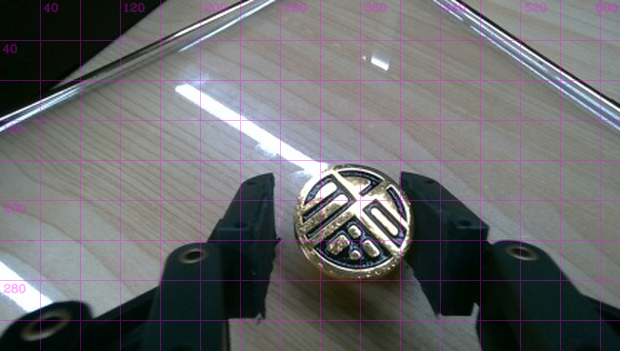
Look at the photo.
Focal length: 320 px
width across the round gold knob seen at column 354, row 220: 1.2 inches
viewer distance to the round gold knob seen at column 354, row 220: 3.3 inches
